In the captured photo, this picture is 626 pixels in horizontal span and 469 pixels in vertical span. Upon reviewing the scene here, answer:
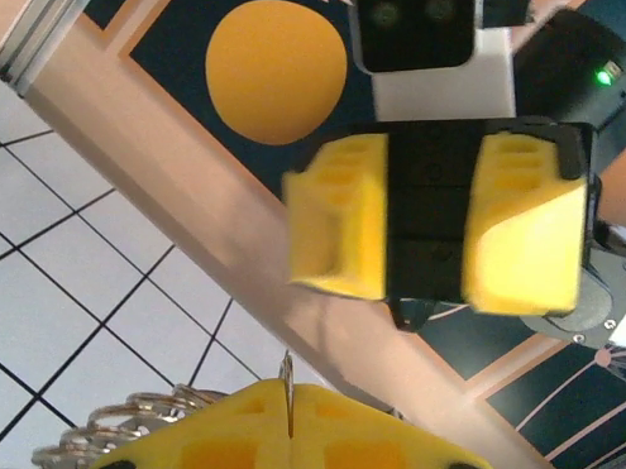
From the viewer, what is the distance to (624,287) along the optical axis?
10.62 inches

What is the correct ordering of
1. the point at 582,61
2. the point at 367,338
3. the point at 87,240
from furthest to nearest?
the point at 367,338, the point at 87,240, the point at 582,61

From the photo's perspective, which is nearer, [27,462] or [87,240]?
[27,462]

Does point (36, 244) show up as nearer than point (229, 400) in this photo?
No

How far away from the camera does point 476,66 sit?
180 millimetres

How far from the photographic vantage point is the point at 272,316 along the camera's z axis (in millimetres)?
737

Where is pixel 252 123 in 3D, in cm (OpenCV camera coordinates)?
(-8.0, -14.5, 64.8)

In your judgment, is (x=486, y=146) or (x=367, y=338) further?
(x=367, y=338)

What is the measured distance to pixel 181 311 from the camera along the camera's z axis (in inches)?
21.30

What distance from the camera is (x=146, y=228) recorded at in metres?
0.59

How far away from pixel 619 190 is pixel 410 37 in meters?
0.58

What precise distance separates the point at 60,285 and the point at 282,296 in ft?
1.16

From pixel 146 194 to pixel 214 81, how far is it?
0.19m

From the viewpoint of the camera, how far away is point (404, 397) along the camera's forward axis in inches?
30.37

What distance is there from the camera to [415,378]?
2.489 feet

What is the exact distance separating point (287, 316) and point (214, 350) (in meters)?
0.21

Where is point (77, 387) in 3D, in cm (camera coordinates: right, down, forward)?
(-18.2, 11.9, 37.7)

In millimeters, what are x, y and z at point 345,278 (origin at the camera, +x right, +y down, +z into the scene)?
(8, 11, 130)

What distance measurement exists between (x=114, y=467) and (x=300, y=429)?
0.03 m

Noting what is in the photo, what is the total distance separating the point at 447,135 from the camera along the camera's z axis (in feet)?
0.61

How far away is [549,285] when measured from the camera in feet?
0.41

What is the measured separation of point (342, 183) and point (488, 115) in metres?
0.08

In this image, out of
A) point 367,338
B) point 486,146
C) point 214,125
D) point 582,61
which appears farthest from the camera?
point 367,338
